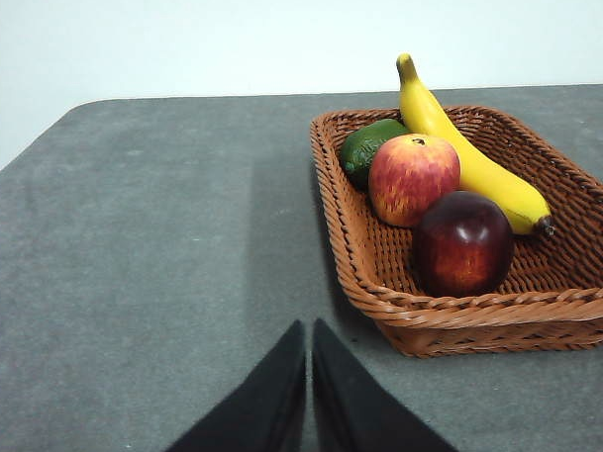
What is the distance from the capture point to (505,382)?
24.8cm

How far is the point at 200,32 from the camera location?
64.9 cm

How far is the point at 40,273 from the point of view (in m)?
0.332

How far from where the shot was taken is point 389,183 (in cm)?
33.4

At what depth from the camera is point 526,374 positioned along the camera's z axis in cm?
25.2

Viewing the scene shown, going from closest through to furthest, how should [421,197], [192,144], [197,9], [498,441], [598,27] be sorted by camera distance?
[498,441]
[421,197]
[192,144]
[197,9]
[598,27]

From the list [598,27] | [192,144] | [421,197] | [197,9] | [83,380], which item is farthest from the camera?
[598,27]

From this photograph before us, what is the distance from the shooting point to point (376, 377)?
251 millimetres

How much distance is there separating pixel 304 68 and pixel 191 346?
0.528 meters

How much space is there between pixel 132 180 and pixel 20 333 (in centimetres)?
20.8

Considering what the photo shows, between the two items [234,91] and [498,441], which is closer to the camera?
[498,441]

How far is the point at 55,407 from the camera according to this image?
0.238 metres

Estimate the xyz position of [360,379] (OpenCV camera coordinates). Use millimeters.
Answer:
(12, 30, 89)

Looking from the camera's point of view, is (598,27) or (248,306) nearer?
(248,306)

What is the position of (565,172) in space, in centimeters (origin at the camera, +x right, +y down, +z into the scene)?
(19.8, -4.0, 33.5)

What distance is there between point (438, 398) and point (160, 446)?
143mm

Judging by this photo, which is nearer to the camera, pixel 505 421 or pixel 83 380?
pixel 505 421

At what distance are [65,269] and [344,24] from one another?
51.8 centimetres

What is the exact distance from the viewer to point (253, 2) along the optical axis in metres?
0.636

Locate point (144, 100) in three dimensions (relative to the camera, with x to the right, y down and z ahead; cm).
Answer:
(-23.9, -19.2, 69.1)

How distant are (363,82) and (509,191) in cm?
43.1

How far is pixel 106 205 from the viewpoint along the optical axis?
16.37 inches

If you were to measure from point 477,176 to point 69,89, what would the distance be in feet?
1.974
